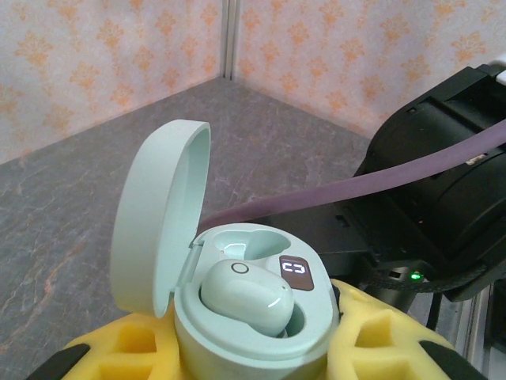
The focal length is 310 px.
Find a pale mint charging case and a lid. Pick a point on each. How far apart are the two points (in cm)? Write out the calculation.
Pale mint charging case: at (253, 332), depth: about 6.7 cm
Lid: at (158, 222), depth: about 6.4 cm
Difference across the image: about 3.1 cm
Depth difference = 6.7 - 6.4 = 0.3 cm
Straight-line distance = sqrt(difference across the image^2 + depth difference^2) = sqrt(3.1^2 + 0.3^2) = 3.1 cm
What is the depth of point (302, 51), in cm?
76.9
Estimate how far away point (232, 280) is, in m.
0.073
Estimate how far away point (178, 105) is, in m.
0.743
